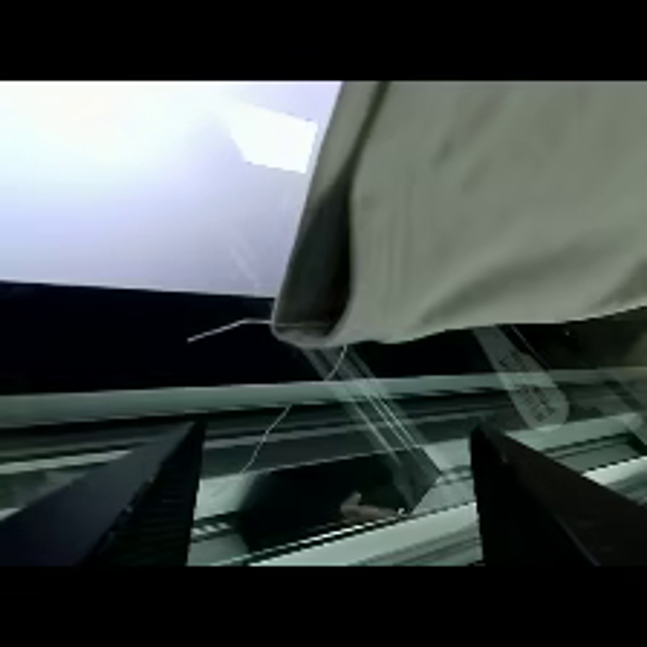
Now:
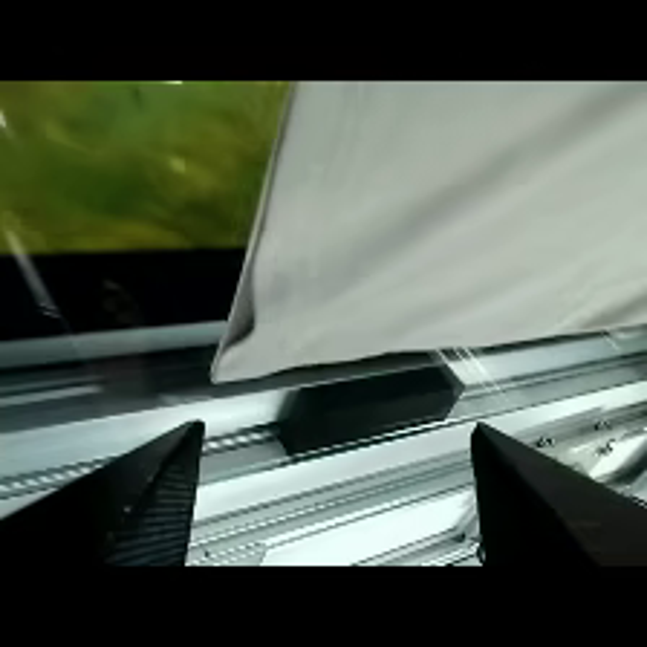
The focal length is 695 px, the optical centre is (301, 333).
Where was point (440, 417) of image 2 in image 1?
[404, 506]
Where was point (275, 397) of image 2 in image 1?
[254, 475]
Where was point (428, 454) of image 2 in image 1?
[384, 548]
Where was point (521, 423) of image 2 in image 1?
[472, 516]
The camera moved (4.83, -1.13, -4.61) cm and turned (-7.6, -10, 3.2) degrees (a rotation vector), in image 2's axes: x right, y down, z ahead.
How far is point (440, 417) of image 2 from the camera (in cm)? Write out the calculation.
Same point in image 1: (404, 506)
Lens distortion: small
Corrected for the turn = (404, 506) rotated by (7.6, 10, -3.2) degrees = (536, 406)
Parallax in x = 536 − 440 = 96 px
Pixels from centre = 536 − 301 = 235 px
Depth = (focal length × move right − pixels from centre × move ahead) / parallax = (695 × 4.83 − 235 × (-4.61)) / 96 = (3356.85 − (-1083.35)) / 96 = 4440.2 / 96 = 46.3 cm
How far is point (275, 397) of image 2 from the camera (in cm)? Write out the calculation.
Same point in image 1: (254, 475)
Lens distortion: small
Corrected for the turn = (254, 475) rotated by (7.6, 10, -3.2) degrees = (381, 380)
Parallax in x = 381 − 275 = 106 px
Pixels from centre = 381 − 301 = 80 px
Depth = (focal length × move right − pixels from centre × move ahead) / parallax = (695 × 4.83 − 80 × (-4.61)) / 106 = (3356.85 − (-368.8)) / 106 = 3725.65 / 106 = 35.1 cm
